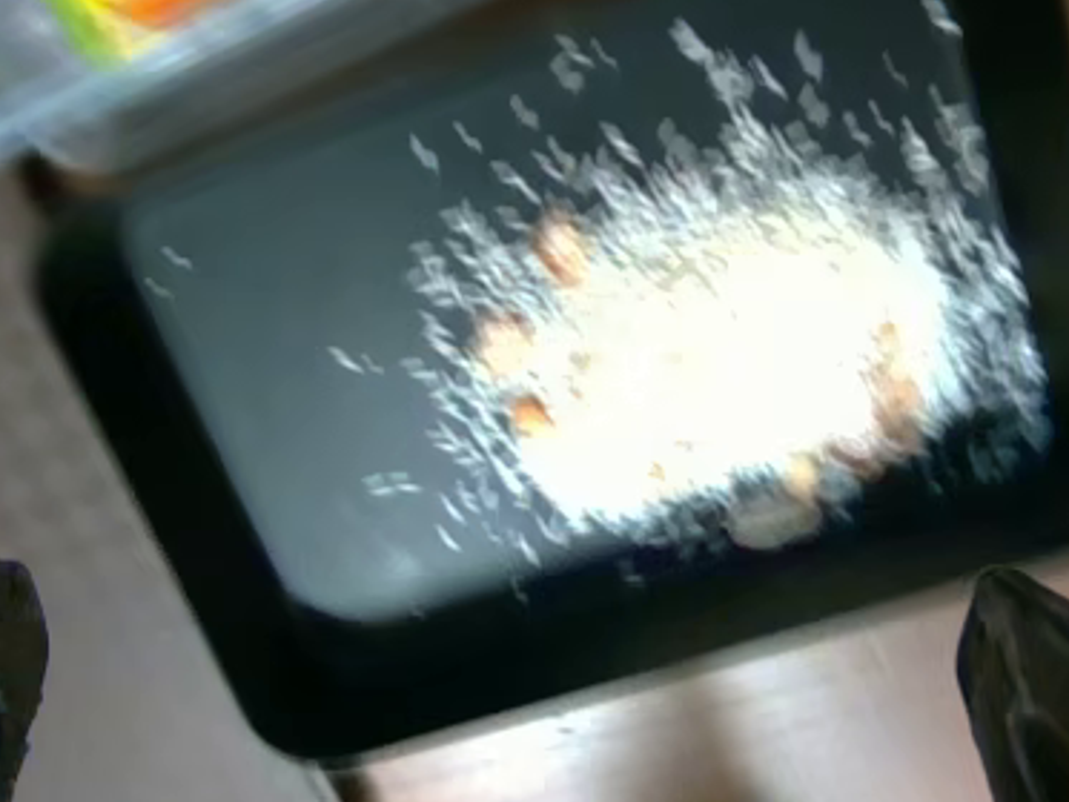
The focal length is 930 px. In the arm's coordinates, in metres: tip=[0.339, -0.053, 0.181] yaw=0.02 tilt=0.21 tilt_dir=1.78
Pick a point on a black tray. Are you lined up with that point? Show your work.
Black tray: at (394, 628)
Going straight down, the gripper lands at: (519, 284)
Gap right in the picture ≈ -0.041 m
Gap up in the picture ≈ -0.121 m
Picture right, in the arm's axes = (cos(yaw), sin(yaw)) = (cos(0.02), sin(0.02)) = (1.000, 0.020)
Picture up, in the arm's axes = (-sin(yaw), cos(yaw)) = (-0.020, 1.000)
Move = gap right · picture right + gap up · picture up = -0.041 · (1.000, 0.020) + (-0.121) · (-0.020, 1.000) = (-0.039, -0.122) m
Target = tip + move = (0.339, -0.053) + (-0.039, -0.122) = (0.300, -0.175) m
Length of the move = √((-0.039)² + (-0.122)²) = 0.128 m
Lined up (within 0.02 m)? 0.128 ≥ 0.02, so no
